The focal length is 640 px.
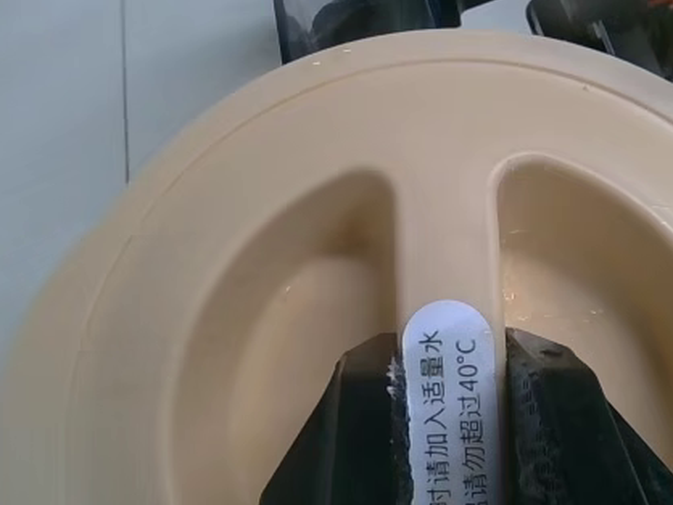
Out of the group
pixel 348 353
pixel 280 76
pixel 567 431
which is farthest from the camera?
pixel 280 76

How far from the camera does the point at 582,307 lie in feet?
0.36

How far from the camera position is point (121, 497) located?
95mm

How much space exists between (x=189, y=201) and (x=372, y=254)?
0.03 metres

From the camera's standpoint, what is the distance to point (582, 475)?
62mm

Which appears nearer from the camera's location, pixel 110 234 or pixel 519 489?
pixel 519 489

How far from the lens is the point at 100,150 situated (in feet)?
1.15

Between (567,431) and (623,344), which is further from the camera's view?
(623,344)

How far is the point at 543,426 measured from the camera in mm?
69

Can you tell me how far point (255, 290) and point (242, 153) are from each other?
0.078 feet

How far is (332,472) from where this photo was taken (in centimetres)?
6.5

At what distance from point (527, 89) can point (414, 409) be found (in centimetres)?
6.0

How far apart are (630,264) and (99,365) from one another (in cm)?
8.9

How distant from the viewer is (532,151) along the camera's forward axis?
0.340ft

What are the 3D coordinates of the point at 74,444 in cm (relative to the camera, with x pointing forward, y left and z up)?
(9.9, 4.0, -3.0)

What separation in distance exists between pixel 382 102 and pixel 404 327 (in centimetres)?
4.3

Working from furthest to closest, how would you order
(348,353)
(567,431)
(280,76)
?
(280,76) → (348,353) → (567,431)

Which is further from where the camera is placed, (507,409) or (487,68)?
(487,68)

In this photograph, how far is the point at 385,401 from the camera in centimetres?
7.5

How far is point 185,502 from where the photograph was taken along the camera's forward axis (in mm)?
96

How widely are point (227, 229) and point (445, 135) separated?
0.04m

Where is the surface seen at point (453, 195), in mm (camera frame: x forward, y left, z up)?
(101, -19, 9)

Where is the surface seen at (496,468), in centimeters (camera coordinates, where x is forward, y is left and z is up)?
(8.1, -2.1, -2.9)
